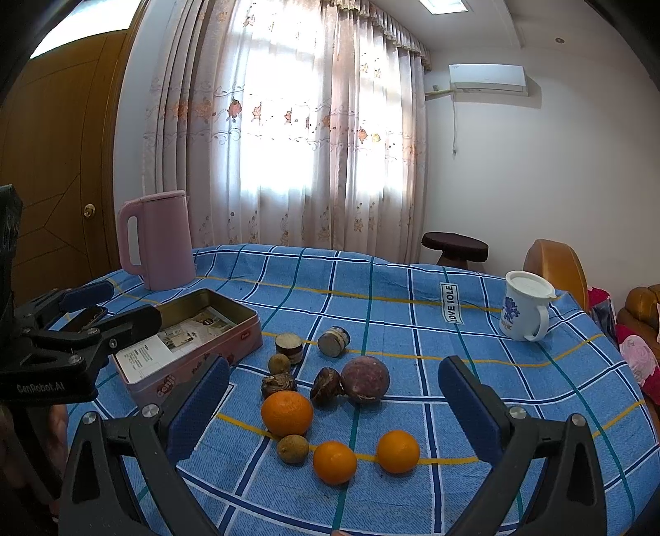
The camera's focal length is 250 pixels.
From the lens, the purple passion fruit near column 364, row 379 is about 0.231m away.
Of pixel column 510, row 245 and the white mug near column 525, row 307, the one sitting further away is pixel column 510, row 245.
From the lens, pixel column 402, row 119 is about 1.886m away.
Seen from the camera, pixel column 214, row 424 lies at a depth of 0.201m.
In this image, the depth of pixel column 214, row 440 is roughly 0.184m.
